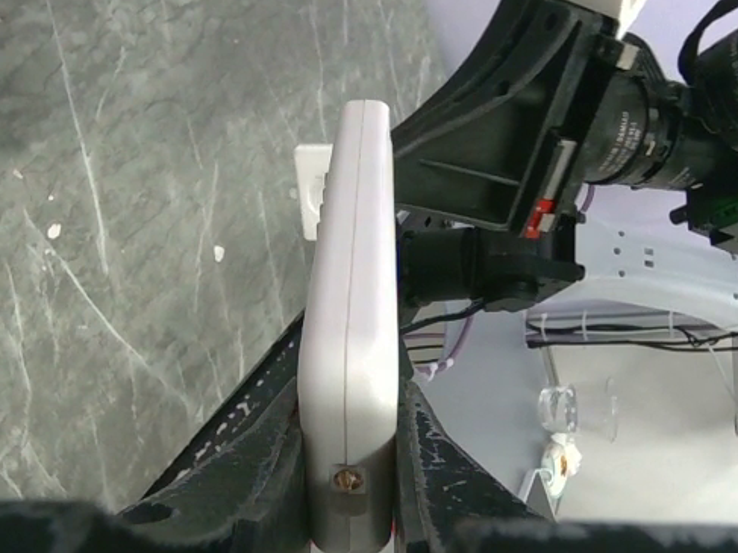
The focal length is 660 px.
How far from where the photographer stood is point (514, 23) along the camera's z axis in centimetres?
29.3

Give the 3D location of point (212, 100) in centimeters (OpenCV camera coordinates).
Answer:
(-9.5, -10.6, 40.7)

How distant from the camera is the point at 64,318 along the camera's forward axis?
0.30m

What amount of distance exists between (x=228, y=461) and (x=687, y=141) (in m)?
0.31

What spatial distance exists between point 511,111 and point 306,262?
0.717 feet

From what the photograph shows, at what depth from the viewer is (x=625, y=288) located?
0.51 m

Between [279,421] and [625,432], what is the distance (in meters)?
1.00

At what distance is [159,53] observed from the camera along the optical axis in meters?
0.37

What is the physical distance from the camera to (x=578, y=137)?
0.959 ft

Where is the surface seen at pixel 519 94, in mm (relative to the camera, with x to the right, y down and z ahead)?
(66, -79, 289)

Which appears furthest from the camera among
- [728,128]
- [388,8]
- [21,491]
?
[388,8]

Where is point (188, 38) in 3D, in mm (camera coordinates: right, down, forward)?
(-106, -139, 394)

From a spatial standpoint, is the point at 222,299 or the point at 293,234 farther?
the point at 293,234

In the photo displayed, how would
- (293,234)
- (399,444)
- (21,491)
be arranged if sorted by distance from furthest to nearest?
(293,234) > (21,491) > (399,444)

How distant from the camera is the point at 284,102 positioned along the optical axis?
0.47 m

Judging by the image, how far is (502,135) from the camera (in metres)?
0.30

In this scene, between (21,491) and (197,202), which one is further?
(197,202)

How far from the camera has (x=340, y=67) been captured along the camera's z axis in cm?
53.9

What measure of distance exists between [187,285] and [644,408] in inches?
31.93

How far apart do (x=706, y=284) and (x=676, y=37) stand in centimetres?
29.0

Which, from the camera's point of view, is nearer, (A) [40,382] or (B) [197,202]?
(A) [40,382]

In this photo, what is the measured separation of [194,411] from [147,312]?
0.06 metres

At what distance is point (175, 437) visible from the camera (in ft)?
1.16
